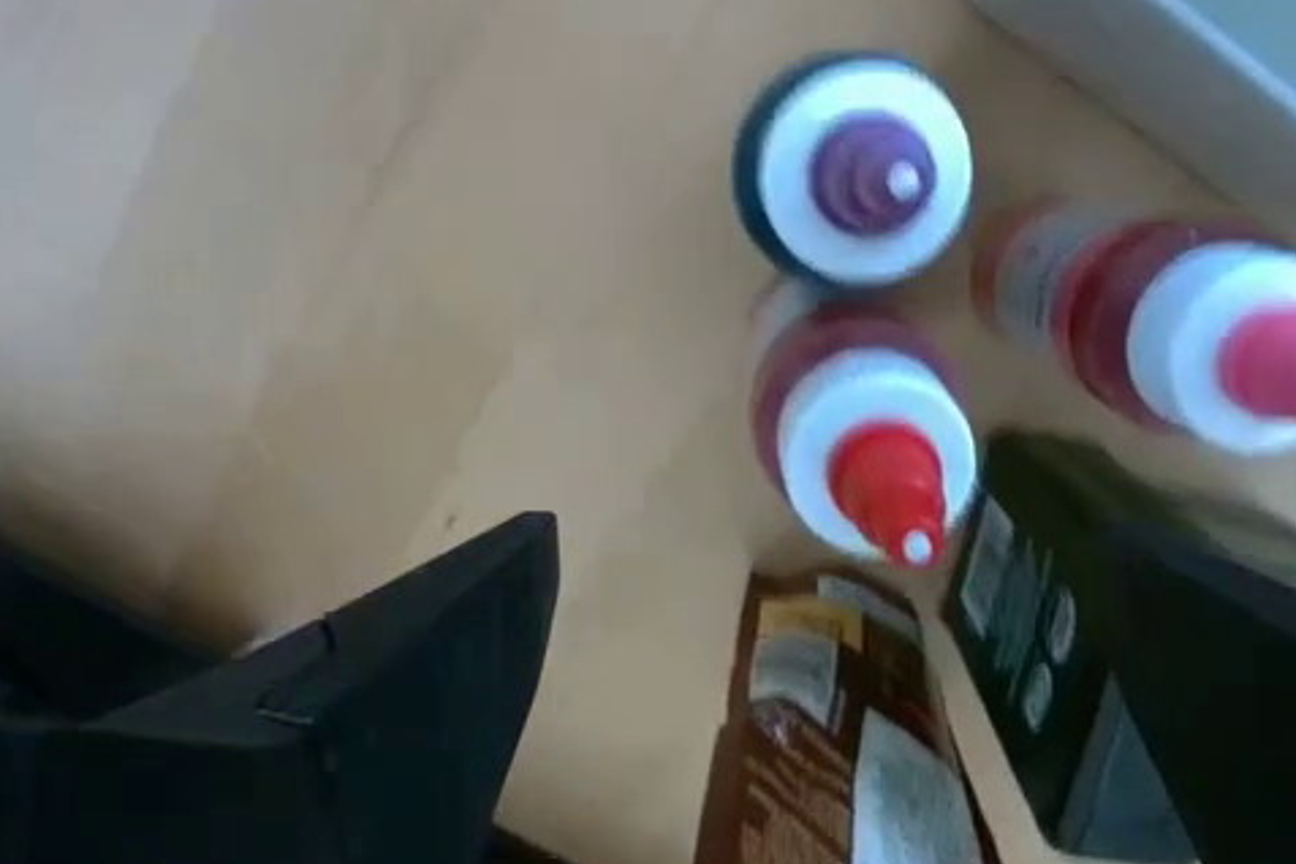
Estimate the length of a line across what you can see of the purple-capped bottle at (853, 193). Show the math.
True span ≈ 3.0 cm
Opposite edges: (853, 55), (853, 286)
Span in the image = 286 − 55 = 231 px
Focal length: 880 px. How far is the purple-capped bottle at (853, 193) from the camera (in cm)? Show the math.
Distance from the camera = focal length × true span / span in the image = 880 × 3.0 / 231 = 11.4 cm
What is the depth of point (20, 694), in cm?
20.4
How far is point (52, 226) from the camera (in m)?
0.21
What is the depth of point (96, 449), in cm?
22.2
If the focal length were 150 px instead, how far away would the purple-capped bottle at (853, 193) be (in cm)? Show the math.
Distance from the camera = focal length × true span / span in the image = 150 × 3.0 / 231 = 1.9 cm
